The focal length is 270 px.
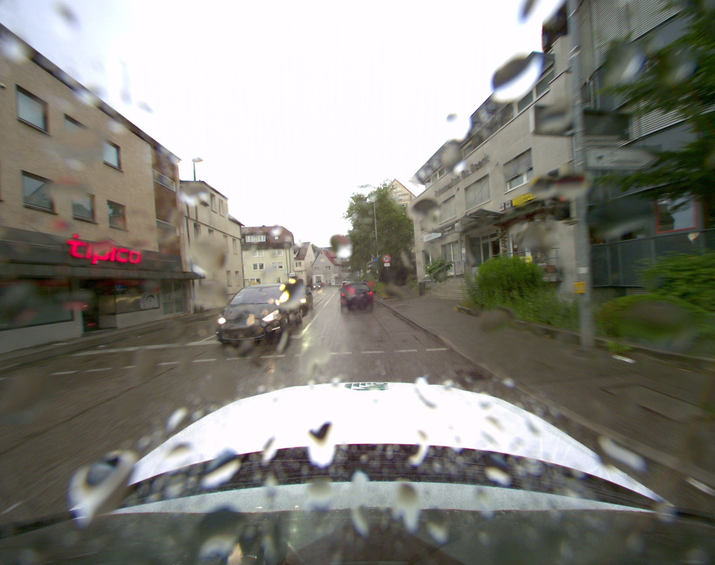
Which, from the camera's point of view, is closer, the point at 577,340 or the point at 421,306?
the point at 577,340

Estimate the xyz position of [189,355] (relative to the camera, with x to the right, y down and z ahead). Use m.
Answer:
(-4.10, 1.74, 6.35)

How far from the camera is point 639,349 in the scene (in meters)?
4.23

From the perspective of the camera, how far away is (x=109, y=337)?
382 inches

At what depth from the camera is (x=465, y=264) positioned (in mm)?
17658

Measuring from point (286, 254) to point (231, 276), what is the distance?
32.5 m

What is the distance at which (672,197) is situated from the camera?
5.77 metres

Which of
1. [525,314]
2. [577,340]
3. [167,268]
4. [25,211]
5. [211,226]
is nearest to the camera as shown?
[577,340]

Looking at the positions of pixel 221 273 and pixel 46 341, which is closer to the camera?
pixel 46 341

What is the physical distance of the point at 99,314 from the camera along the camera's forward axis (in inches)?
448

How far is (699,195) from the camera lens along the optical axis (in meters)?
5.36

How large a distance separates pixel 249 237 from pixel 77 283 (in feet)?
152

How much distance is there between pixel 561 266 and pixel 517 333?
6.84 metres

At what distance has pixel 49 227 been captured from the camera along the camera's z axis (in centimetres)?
908

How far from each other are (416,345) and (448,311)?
4.39m

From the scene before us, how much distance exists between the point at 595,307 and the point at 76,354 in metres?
12.7

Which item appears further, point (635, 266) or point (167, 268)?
point (167, 268)

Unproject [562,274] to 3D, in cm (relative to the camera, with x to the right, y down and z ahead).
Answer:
(822, -27, 1103)

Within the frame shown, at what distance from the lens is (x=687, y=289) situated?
4.85 m

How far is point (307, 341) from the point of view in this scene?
23.5 ft

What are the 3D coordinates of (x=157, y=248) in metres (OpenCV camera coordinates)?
(-10.99, -1.72, 14.31)

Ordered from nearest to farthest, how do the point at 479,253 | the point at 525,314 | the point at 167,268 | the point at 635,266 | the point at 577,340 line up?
the point at 577,340 → the point at 635,266 → the point at 525,314 → the point at 167,268 → the point at 479,253

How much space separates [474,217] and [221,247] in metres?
19.0
